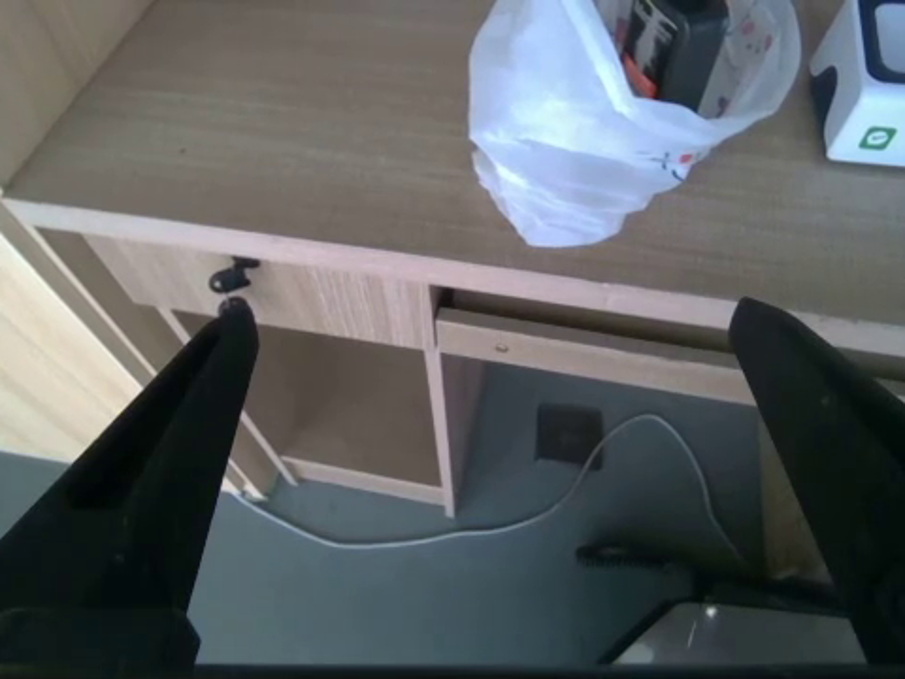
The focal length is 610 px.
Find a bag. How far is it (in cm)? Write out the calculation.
Position in the image: (587, 148)
Endpoints: (470, 123), (751, 123)
Apparent span = 751 - 470 = 281 px
Real span ≈ 16.6 cm
Distance from the camera = focal length · real span / apparent span = 610 · 16.6 / 281 = 36.0 cm
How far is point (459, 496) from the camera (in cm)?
103.8
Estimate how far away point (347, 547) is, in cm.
101.2
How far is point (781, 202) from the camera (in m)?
0.423
